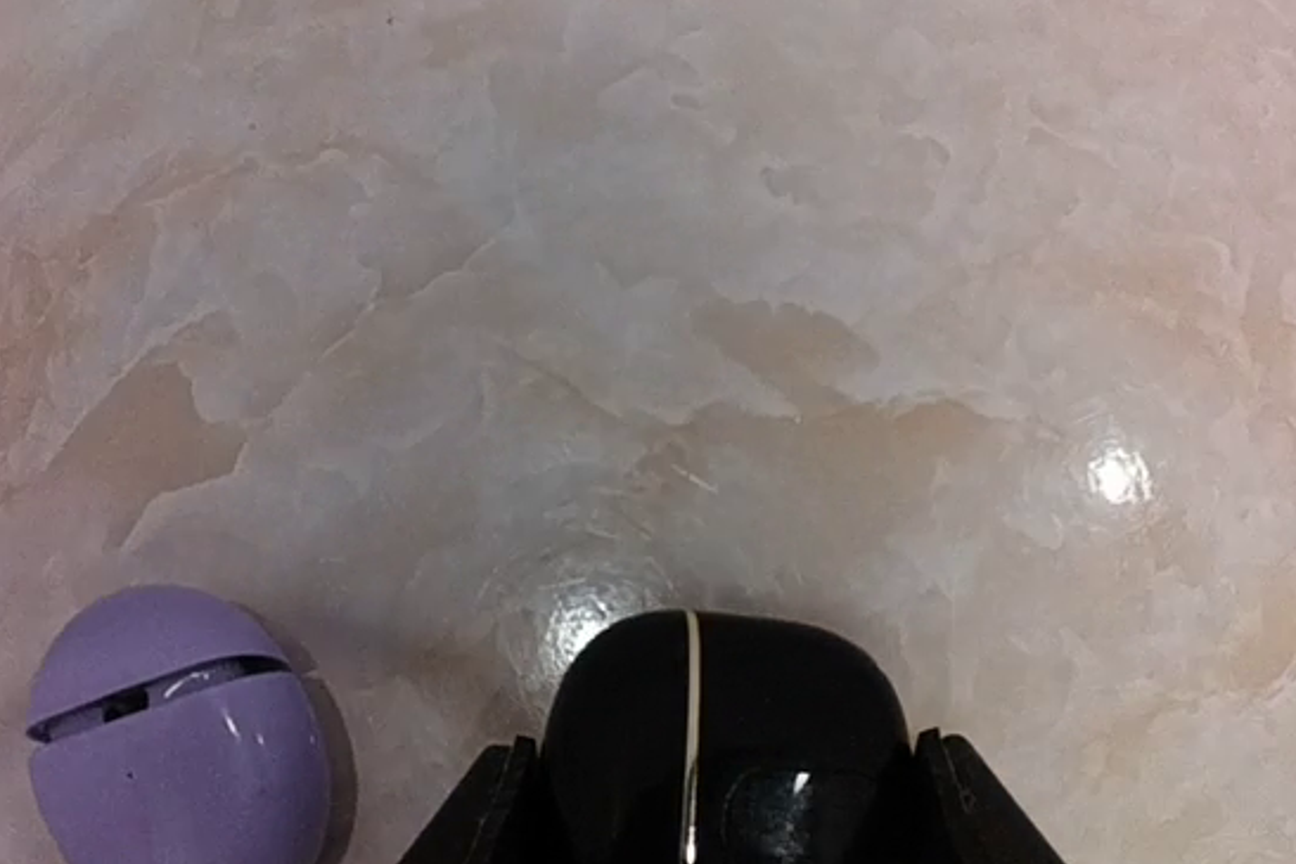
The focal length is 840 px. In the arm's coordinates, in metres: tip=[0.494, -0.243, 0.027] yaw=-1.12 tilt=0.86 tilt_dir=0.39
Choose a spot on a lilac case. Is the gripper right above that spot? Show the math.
Lilac case: at (178, 768)
Where the gripper would land: (721, 782)
Error right in the picture ≈ -0.069 m
Error up in the picture ≈ -0.003 m
Picture right, in the arm's axes = (cos(yaw), sin(yaw)) = (cos(-1.12), sin(-1.12)) = (0.436, -0.900)
Picture up, in the arm's axes = (-sin(yaw), cos(yaw)) = (0.900, 0.436)
Move = error right × picture right + error up × picture up = -0.069 × (0.436, -0.900) + (-0.003) × (0.900, 0.436) = (-0.033, 0.061) m
Target = tip + move = (0.494, -0.243) + (-0.033, 0.061) = (0.461, -0.182) m
Length of the move = √((-0.033)² + 0.061²) = 0.069 m
Lined up (within 0.02 m)? 0.069 ≥ 0.02, so no
